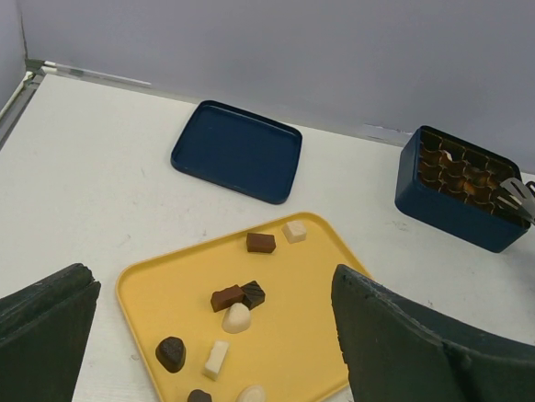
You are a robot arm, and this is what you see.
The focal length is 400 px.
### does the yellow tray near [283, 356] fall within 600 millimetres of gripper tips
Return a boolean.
true

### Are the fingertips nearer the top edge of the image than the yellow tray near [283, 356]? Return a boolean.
true

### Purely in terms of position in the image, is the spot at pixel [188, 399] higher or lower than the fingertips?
lower

